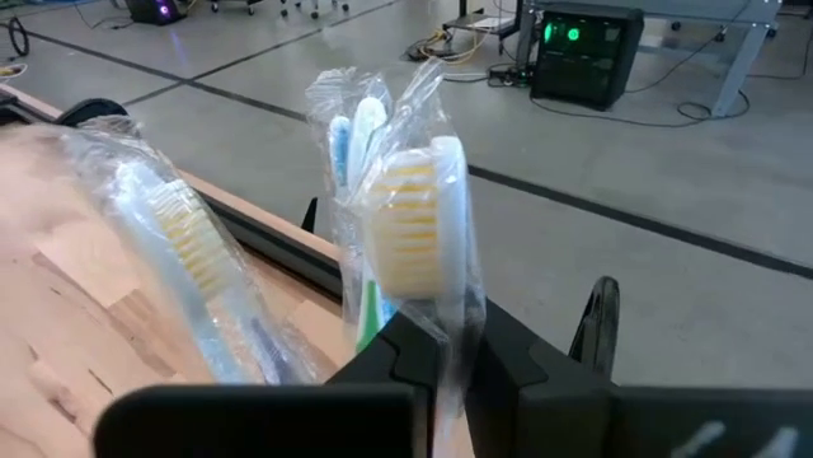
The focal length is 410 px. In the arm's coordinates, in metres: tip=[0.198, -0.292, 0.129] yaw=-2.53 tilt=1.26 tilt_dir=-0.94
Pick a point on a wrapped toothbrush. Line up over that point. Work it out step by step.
Wrapped toothbrush: at (419, 218)
Going straight down, the gripper lands at: (446, 300)
Offset right in the picture ≈ -0.007 m
Offset up in the picture ≈ -0.008 m (measured in the arm's xy plane; from this camera angle, the point appears above the landing spot)
Picture right, in the arm's axes = (cos(yaw), sin(yaw)) = (cos(-2.53), sin(-2.53)) = (-0.819, -0.574)
Picture up, in the arm's axes = (-sin(yaw), cos(yaw)) = (0.574, -0.819)
Move = offset right × picture right + offset up × picture up = -0.007 × (-0.819, -0.574) + (-0.008) × (0.574, -0.819) = (0.001, 0.011) m
Goal = tip + move = (0.198, -0.292) + (0.001, 0.011) = (0.199, -0.281) m
Length of the move = √(0.001² + 0.011²) = 0.011 m
Lined up before the move (within 0.02 m)? 0.011 < 0.02, so yes
